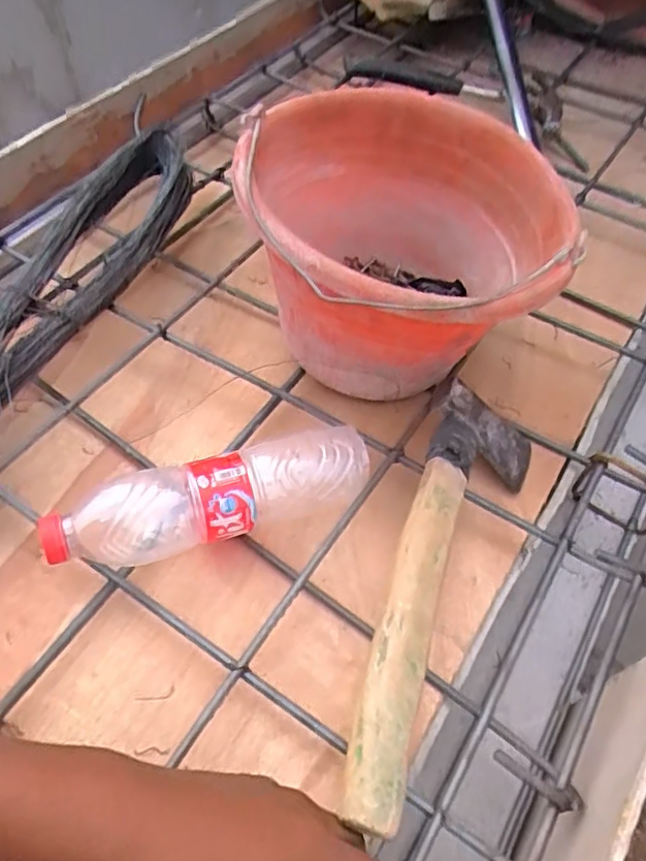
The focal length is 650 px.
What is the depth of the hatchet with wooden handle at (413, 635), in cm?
43.8
